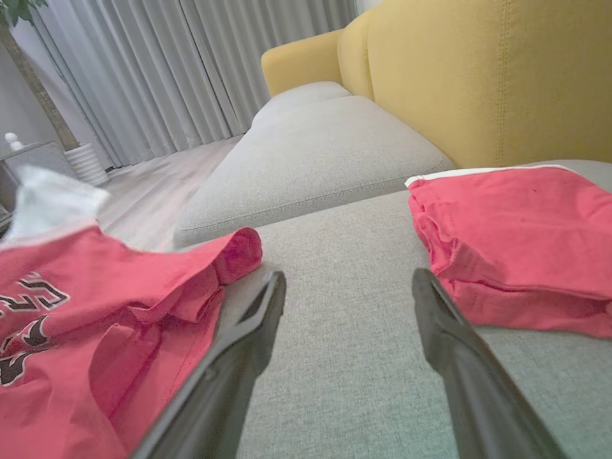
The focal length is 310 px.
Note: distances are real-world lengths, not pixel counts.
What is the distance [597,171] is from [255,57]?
3454mm

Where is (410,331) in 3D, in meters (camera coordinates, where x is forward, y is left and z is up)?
(0.185, -0.065, -0.064)

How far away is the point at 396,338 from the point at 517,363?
6.7 centimetres

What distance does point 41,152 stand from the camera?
2488 millimetres

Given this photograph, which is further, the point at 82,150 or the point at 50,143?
the point at 82,150

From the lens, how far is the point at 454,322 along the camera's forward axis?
2.98 inches

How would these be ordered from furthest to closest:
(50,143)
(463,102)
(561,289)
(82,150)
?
(82,150)
(50,143)
(463,102)
(561,289)

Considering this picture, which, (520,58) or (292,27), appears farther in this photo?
(292,27)

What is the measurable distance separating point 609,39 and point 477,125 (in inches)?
7.84

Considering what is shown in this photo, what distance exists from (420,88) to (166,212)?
1550mm

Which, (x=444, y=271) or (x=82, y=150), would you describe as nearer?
(x=444, y=271)

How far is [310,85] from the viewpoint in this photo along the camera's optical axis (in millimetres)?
2346

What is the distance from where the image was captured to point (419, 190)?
27.1cm

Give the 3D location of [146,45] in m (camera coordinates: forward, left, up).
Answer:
(3.236, 1.488, 1.724)

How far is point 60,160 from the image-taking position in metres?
2.640

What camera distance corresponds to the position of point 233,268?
0.286 m

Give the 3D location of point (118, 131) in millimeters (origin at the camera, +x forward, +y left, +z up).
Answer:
(3563, 1933, 1014)

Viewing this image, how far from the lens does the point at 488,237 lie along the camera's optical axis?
19.1 centimetres

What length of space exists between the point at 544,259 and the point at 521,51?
39.3 centimetres

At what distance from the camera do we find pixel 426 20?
0.637m

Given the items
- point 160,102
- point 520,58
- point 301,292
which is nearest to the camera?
point 301,292

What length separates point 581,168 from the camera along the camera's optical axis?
1.130 ft

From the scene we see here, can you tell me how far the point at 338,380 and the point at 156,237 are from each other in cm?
155.9
